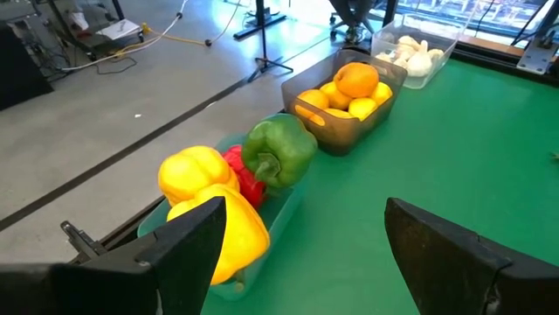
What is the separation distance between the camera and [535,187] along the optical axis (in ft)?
1.309

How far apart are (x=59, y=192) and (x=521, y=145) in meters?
1.924

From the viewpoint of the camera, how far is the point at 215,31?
9.446 ft

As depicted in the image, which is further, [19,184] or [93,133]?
[93,133]

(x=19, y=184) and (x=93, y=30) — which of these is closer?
(x=19, y=184)

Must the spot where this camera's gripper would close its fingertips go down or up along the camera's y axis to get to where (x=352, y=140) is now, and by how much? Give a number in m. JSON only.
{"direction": "up", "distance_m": 0.049}

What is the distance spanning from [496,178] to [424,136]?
0.391ft

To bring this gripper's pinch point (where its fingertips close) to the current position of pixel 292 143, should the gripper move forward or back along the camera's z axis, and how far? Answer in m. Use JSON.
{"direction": "forward", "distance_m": 0.177}

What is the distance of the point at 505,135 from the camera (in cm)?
47.6

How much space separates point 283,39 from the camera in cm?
270.9

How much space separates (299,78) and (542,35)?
601 millimetres

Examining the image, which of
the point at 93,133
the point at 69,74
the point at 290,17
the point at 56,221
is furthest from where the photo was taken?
the point at 290,17

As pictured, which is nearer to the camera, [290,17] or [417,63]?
[417,63]

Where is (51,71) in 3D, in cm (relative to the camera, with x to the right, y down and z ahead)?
(-191.9, -73.7, 232.6)

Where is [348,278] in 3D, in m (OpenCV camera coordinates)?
(0.074, 0.134, 0.318)

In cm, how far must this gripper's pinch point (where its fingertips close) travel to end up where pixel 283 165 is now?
18.2

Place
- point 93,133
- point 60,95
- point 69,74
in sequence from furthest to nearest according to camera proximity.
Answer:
point 69,74
point 60,95
point 93,133

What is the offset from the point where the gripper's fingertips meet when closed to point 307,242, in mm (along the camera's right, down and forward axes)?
(21, 83, 240)

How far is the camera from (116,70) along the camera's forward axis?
239.5 centimetres

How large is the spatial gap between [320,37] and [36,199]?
99.17 inches

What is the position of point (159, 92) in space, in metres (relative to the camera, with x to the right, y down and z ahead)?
(-0.933, -0.515, 2.143)

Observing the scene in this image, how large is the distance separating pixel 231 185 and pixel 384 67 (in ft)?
1.207

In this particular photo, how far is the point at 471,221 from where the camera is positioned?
364 mm

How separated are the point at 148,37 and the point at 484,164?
125.06 inches

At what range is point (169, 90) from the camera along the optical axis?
2158 mm

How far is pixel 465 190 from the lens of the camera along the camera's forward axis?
0.400 metres

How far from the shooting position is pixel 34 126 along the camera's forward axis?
75.28 inches
